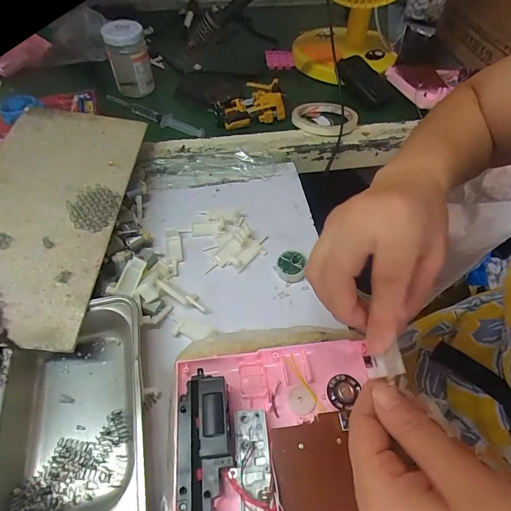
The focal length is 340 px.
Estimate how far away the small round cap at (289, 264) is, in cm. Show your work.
Edges: (291, 250), (291, 283)
Real span ≈ 3.6 cm
Apparent span = 283 − 250 = 33 px
Distance from the camera = focal length × real span / apparent span = 340 × 3.6 / 33 = 37.1 cm
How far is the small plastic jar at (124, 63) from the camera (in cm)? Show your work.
Edges: (117, 19), (137, 98)
Real span ≈ 13.1 cm
Apparent span = √((137 − 117)² + (98 − 19)²) = 81 px
Distance from the camera = focal length × real span / apparent span = 340 × 13.1 / 81 = 55.0 cm
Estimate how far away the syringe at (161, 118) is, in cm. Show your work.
Edges: (108, 100), (204, 130)
Real span ≈ 15.6 cm
Apparent span = √((204 − 108)² + (130 − 100)²) = 101 px
Distance from the camera = focal length × real span / apparent span = 340 × 15.6 / 101 = 52.5 cm
